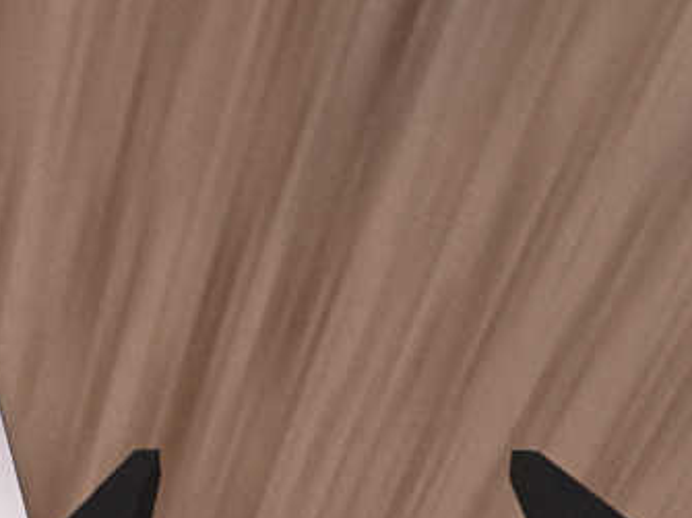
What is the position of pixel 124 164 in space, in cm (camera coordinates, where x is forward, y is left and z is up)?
(14.3, 4.3, 1.9)

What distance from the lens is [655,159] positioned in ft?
0.50

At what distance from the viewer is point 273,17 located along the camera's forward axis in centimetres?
13.8

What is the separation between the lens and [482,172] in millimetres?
151

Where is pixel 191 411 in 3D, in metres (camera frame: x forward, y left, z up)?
(0.162, 0.034, -0.034)

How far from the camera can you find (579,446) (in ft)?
0.57

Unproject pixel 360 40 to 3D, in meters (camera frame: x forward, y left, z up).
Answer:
(0.141, -0.002, 0.040)

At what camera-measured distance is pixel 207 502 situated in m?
0.17

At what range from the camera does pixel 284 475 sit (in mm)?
170

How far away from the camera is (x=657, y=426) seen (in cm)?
17.4

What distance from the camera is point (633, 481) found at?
17.9 centimetres

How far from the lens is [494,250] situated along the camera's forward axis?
6.17 inches
